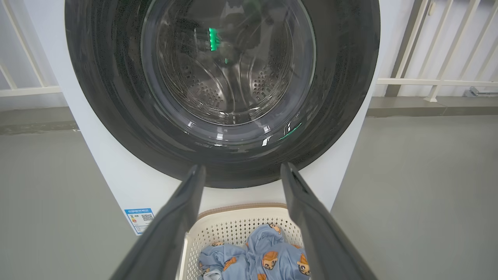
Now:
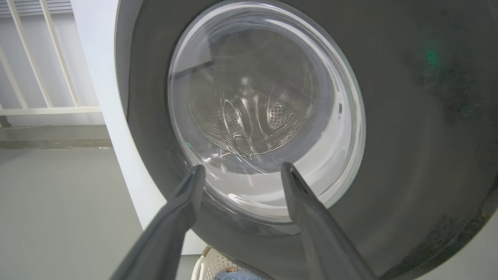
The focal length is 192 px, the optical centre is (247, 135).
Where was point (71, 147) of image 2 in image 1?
[42, 131]
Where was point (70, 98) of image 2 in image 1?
[35, 78]
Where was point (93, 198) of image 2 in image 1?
[69, 182]
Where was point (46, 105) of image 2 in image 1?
[9, 87]
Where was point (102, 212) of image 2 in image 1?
[80, 195]
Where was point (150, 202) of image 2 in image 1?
[126, 181]
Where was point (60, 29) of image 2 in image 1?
out of view
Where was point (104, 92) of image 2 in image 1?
[56, 56]
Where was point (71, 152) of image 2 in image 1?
[43, 136]
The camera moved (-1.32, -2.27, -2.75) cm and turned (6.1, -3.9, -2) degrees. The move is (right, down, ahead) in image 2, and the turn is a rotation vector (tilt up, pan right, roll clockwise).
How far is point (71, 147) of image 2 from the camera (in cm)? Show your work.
In image 1: (42, 131)
Lens distortion: too large to triangulate
Depth by eye ≈ 115.2 cm
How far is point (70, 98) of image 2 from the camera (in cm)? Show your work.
In image 1: (35, 78)
Lens distortion: too large to triangulate
Depth by eye ≈ 116.8 cm
